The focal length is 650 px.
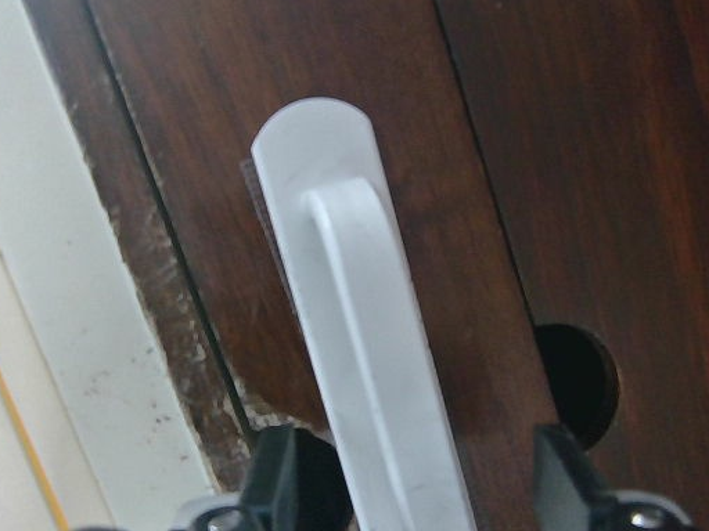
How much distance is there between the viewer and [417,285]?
0.170m

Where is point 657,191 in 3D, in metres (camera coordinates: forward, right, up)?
(0.175, 0.082, 0.020)

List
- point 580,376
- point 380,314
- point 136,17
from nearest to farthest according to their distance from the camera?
point 380,314 → point 136,17 → point 580,376

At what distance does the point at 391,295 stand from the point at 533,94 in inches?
2.92

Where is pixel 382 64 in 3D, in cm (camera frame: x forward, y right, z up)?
(16.4, 0.7, 5.1)

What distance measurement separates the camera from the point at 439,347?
0.172 m

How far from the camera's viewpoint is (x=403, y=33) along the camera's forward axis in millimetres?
164

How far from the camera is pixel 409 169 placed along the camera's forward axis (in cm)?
16.7

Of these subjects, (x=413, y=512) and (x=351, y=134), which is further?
(x=351, y=134)

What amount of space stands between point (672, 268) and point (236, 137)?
123 millimetres

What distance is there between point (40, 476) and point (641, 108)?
0.186 meters

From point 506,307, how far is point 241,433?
0.253 ft

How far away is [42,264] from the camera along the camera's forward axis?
0.165m

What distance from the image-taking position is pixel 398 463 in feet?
0.438

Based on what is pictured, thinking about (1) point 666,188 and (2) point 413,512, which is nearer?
(2) point 413,512

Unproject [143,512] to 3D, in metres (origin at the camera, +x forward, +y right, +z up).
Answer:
(0.171, -0.056, -0.066)

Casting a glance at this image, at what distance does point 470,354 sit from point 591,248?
4.4cm

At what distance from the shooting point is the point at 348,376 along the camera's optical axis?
15.4 centimetres

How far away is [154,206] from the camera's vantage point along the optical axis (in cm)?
16.1

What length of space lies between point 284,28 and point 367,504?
0.119 m

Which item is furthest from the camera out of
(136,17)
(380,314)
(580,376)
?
(580,376)

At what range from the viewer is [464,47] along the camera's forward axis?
6.58 inches

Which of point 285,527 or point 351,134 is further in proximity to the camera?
point 351,134
